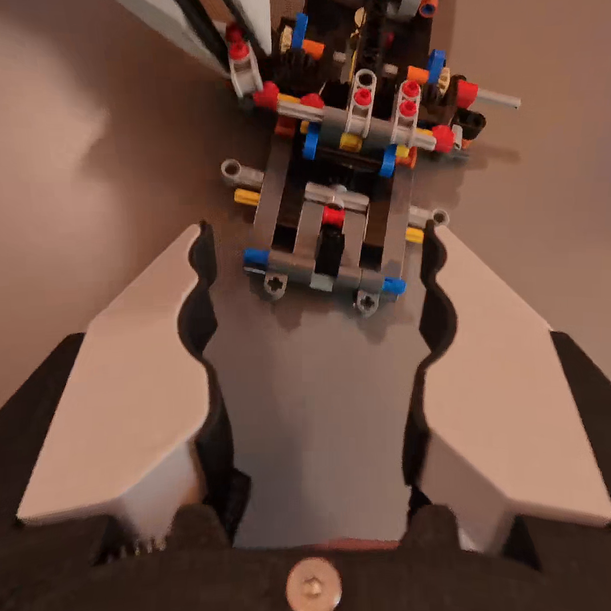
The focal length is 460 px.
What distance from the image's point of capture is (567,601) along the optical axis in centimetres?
5.1

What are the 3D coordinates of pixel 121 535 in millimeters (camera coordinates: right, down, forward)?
(-24, 30, 65)

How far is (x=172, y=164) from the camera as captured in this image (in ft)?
0.582

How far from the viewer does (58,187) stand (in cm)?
17.2

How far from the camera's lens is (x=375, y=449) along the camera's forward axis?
16.1 cm

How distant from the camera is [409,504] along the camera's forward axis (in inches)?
6.18

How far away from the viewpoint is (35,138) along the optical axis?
175 mm

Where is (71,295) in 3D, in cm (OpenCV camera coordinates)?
(-8.2, -0.5, 16.4)

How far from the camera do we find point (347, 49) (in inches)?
6.81

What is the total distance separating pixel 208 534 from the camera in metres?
0.060

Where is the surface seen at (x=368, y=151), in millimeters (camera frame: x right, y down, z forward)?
(23, -56, 159)

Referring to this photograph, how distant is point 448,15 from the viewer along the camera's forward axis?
0.664ft
